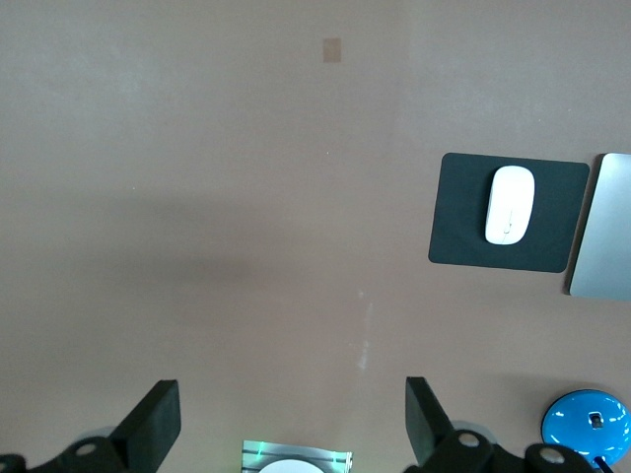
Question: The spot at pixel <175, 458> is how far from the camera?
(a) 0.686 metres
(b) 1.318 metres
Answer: (a)

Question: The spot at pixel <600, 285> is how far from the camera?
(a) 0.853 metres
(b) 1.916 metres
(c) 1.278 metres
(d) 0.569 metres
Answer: (d)

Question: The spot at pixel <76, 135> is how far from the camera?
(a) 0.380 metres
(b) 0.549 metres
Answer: (b)

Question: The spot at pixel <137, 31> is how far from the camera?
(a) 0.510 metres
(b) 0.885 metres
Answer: (a)

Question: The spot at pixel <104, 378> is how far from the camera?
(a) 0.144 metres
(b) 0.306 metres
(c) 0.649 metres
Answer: (c)

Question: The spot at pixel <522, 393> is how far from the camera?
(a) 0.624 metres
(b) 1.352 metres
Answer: (a)

